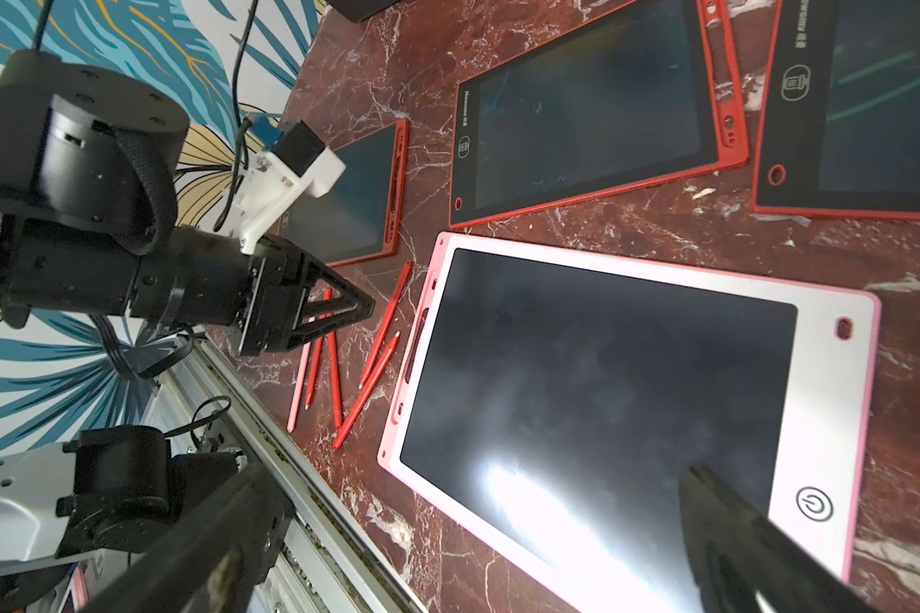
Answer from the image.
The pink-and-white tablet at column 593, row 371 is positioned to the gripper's right.
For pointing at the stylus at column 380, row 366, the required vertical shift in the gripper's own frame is down.
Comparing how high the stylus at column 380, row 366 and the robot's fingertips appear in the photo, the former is higher.
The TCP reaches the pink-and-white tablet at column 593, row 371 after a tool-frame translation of 0.075m to the right, 0.092m down and 0.138m forward.
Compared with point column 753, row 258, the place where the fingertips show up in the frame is lower.
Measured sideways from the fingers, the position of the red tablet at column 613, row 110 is 0.101m to the right.
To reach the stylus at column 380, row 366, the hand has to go left.
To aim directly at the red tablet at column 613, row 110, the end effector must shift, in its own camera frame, up.
